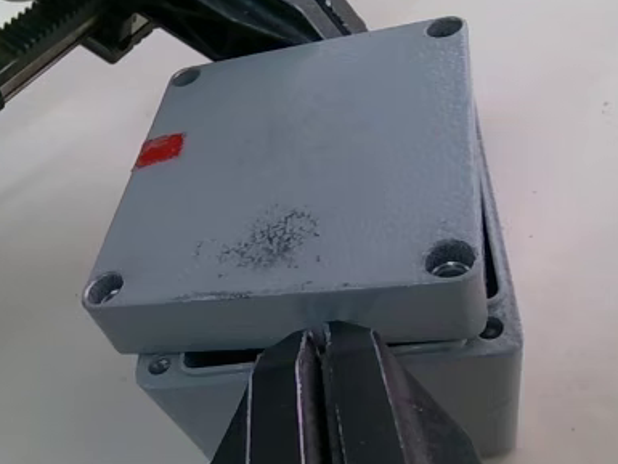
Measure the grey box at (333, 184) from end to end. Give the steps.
Actual size ≈ 6.6 cm
Edge pixels: (126, 193), (480, 178)
Apparent size = √((480 - 126)² + (193 - 178)²) = 354 px
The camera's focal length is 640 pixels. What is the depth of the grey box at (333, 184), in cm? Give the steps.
Distance from the camera = focal length · actual size / apparent size = 640 · 6.6 / 354 = 11.9 cm
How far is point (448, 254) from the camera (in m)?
0.10
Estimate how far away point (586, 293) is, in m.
0.15
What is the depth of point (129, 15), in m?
0.15
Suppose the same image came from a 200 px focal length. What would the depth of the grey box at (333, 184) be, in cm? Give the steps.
Distance from the camera = focal length · actual size / apparent size = 200 · 6.6 / 354 = 3.7 cm
